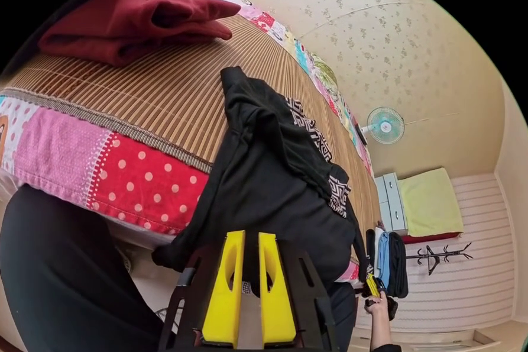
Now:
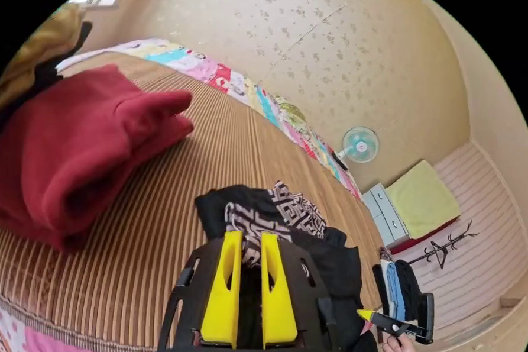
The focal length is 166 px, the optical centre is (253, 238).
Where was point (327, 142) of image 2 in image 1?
[354, 113]
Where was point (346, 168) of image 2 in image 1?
[365, 143]
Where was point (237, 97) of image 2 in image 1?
[275, 39]
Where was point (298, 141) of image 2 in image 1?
[325, 96]
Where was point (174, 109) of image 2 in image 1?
[224, 13]
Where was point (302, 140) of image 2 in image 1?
[328, 97]
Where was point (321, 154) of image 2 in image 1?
[344, 117]
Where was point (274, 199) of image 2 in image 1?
[288, 104]
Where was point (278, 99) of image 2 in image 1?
[314, 57]
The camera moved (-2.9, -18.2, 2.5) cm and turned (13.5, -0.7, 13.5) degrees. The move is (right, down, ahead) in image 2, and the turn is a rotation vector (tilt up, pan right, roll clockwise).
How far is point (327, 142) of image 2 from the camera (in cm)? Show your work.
In image 1: (354, 113)
Lens distortion: too large to triangulate
Depth ≈ 182.5 cm
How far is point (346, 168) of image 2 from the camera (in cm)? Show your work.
In image 1: (365, 143)
Lens distortion: too large to triangulate
Depth ≈ 171.3 cm
